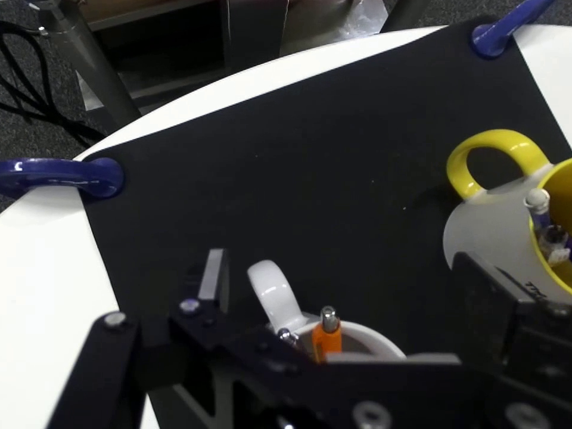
Query: For the log: distance between the black mat located at column 300, row 167 and pixel column 476, row 121 in centimeters?
Result: approximately 14.7 cm
Query: How far from the camera would you say pixel column 476, row 121 is in centimeters?
Result: approximately 33.8 cm
Query: What's the distance to the black mat located at column 300, row 167 from the camera position in centimeters?
Result: approximately 31.6 cm
Query: Am I right that pixel column 529, row 115 is closer to the camera than pixel column 14, row 278, or not?
Result: no
